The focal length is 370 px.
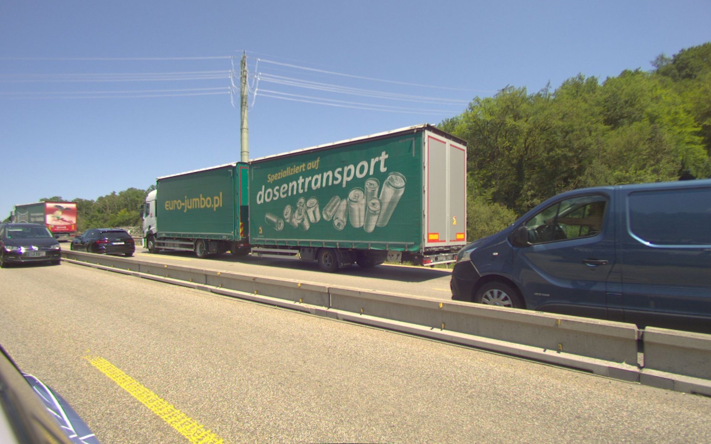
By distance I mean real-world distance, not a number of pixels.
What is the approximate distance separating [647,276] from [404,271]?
8.32 meters

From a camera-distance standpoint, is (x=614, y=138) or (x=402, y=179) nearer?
(x=402, y=179)

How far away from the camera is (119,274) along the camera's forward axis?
1215cm

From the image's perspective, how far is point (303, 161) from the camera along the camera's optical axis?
12297 mm

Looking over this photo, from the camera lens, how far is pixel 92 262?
14.1 m

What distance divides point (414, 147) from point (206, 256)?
1109cm

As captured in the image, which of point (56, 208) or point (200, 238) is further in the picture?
point (56, 208)

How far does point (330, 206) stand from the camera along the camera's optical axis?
11473 mm

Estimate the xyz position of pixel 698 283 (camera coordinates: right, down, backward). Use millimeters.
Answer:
(3659, 646, -3873)

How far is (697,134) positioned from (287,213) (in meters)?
66.6

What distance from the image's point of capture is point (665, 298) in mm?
4020

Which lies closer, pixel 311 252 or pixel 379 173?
pixel 379 173

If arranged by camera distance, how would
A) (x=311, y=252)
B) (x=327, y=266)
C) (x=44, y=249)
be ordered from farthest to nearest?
(x=44, y=249) → (x=327, y=266) → (x=311, y=252)

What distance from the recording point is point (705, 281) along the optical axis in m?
3.90

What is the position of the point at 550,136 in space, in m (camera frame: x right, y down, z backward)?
(26.72, -10.97, -49.35)

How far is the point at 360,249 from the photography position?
10.7 meters

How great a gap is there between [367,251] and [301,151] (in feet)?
13.5

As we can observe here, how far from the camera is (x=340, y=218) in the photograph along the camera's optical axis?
11184 mm

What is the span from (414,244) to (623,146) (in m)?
45.9

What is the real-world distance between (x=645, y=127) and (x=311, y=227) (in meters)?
48.2

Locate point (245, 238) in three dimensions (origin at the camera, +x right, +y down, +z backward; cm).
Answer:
(-413, 69, -1456)

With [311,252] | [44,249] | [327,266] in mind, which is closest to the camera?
[311,252]

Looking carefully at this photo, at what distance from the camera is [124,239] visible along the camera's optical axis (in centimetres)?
1695
